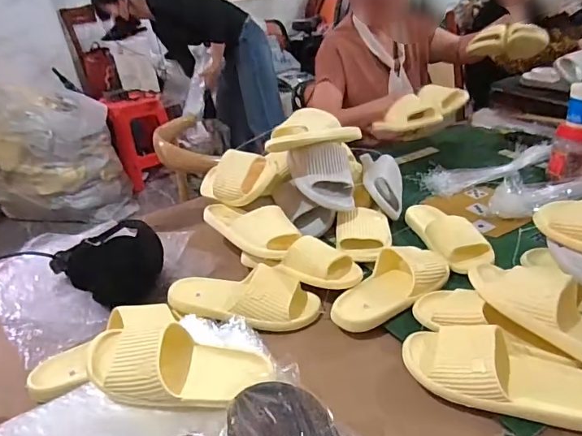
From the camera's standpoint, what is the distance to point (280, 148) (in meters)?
0.907

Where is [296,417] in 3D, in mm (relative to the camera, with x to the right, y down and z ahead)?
(6, 220, 488)

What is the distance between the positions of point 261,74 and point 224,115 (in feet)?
1.001

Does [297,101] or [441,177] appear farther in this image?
[297,101]

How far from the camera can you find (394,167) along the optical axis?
1012 mm

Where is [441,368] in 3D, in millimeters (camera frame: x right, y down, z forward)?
(196, 195, 564)

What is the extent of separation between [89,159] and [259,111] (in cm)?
90.5

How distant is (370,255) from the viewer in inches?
32.97

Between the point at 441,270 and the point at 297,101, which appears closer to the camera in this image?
the point at 441,270

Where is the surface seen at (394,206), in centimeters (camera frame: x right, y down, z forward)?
(22.7, -2.4, 98.3)

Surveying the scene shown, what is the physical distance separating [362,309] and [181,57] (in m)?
2.122

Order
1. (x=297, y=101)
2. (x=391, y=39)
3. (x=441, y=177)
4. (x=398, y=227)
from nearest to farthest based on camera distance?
(x=398, y=227) → (x=441, y=177) → (x=391, y=39) → (x=297, y=101)

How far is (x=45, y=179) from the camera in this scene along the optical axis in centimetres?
243.9

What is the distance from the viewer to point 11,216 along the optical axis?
2.565m

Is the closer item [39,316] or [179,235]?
[39,316]

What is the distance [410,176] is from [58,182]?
1943 millimetres

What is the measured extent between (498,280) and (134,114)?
100.43 inches

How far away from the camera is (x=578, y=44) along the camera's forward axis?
5.629 ft

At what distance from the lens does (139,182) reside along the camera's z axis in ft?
9.316

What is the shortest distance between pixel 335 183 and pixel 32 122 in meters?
1.947

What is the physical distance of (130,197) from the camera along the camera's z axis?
2.729 meters

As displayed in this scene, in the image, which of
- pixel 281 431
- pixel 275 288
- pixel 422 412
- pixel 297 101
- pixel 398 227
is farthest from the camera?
pixel 297 101

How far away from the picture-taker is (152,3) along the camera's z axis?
2321mm
